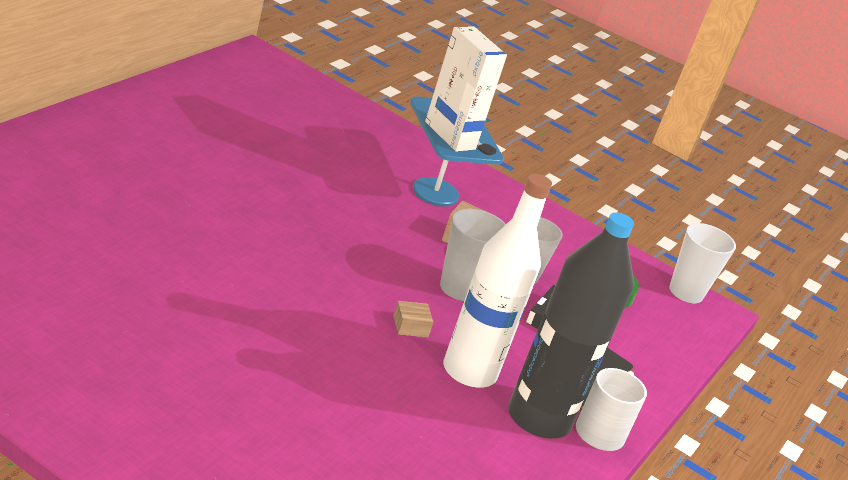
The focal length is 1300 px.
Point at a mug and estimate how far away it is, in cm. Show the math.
Pixel: (611, 409)
Endpoints: (593, 446), (628, 371)
Size in pixels = √((628 − 593)² + (446 − 371)²) = 83 px
Real size ≈ 10.7 cm
Depth = focal length × real size / size in pixels = 1300 × 10.7 / 83 = 167.6 cm
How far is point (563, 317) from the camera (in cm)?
156.8
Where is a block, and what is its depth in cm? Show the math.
Pixel: (413, 319)
Endpoints: (394, 317), (432, 321)
Size in pixels = √((432 − 394)² + (321 − 317)²) = 38 px
Real size ≈ 5.1 cm
Depth = focal length × real size / size in pixels = 1300 × 5.1 / 38 = 174.5 cm
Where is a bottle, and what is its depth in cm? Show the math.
Pixel: (574, 332)
Endpoints: (545, 311), (611, 337)
Size in pixels = √((611 − 545)² + (337 − 311)²) = 71 px
Real size ≈ 8.7 cm
Depth = focal length × real size / size in pixels = 1300 × 8.7 / 71 = 159.3 cm
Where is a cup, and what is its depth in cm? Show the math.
Pixel: (466, 249)
Endpoints: (442, 289), (484, 211)
Size in pixels = √((484 − 442)² + (289 − 211)²) = 89 px
Real size ≈ 12.7 cm
Depth = focal length × real size / size in pixels = 1300 × 12.7 / 89 = 185.5 cm
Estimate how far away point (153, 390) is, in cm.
153.8
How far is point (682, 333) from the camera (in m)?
1.942
